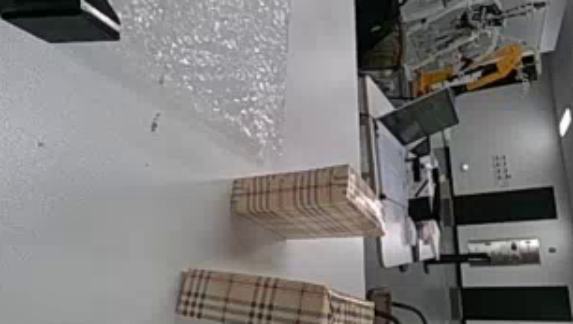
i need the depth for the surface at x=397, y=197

1.385 m

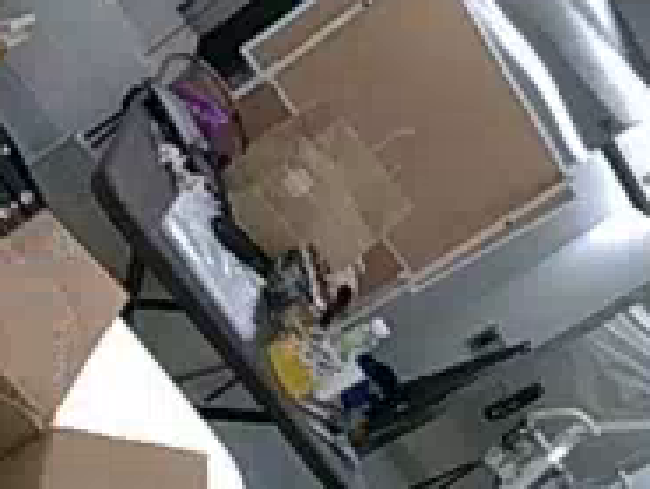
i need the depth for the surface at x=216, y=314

1.269 m

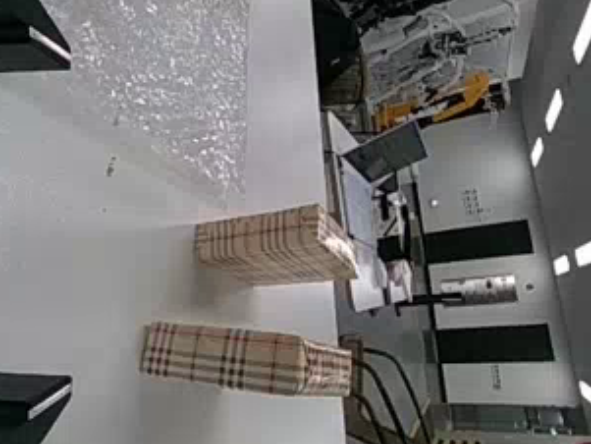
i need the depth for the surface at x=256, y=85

0.505 m

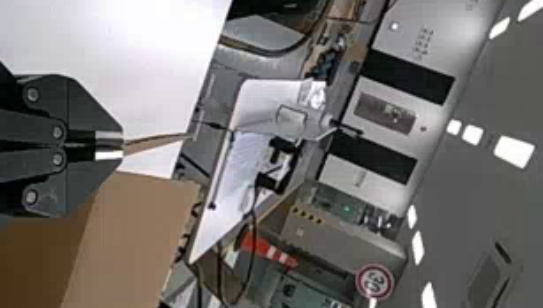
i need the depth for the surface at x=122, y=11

0.364 m

